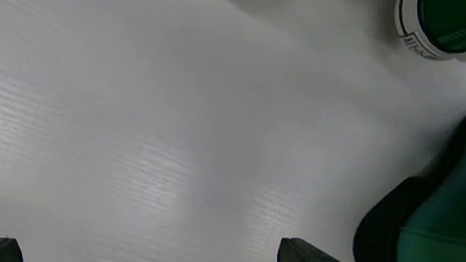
### Relative to the gripper, how far over to the left or right is the loafer at [456, 244]?
I'd say 19.6 centimetres right.

### Determine if the end effector, advanced 15 centimetres along its pointing direction, would still be short of the loafer at [456, 244]. Answer yes or no.
No

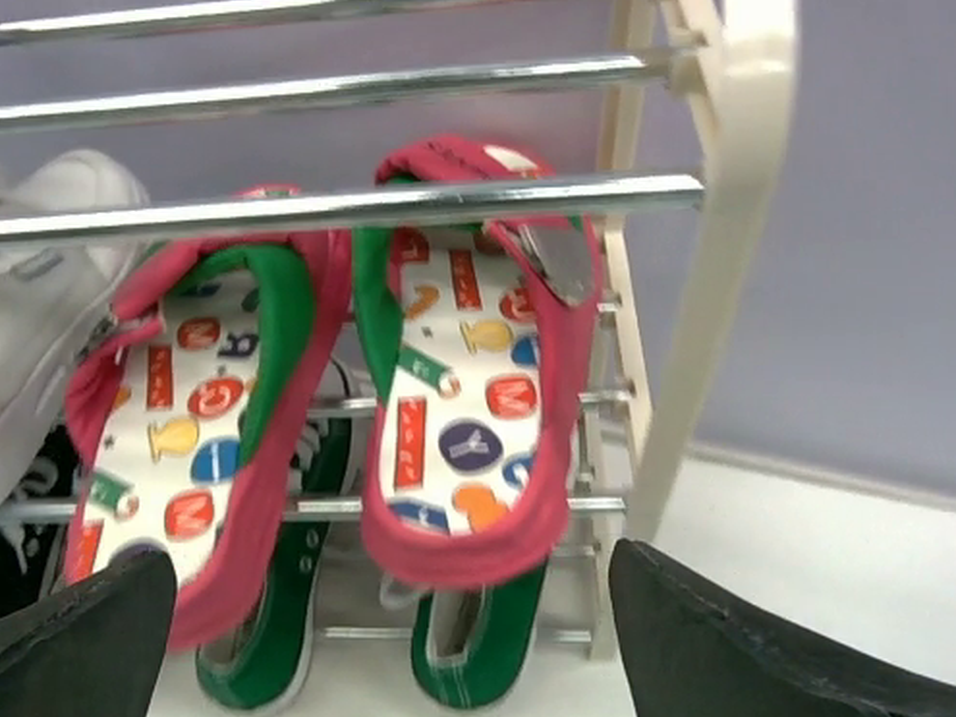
### Relative to the gripper, how far over to the left or right is the green canvas sneakers at [481, 623]?
I'd say 4.1 centimetres right.

### Determine if the end effector, advanced 23 centimetres along its pointing direction, would still be short of the green canvas sneakers at [481, 623]. Answer yes or no.
No

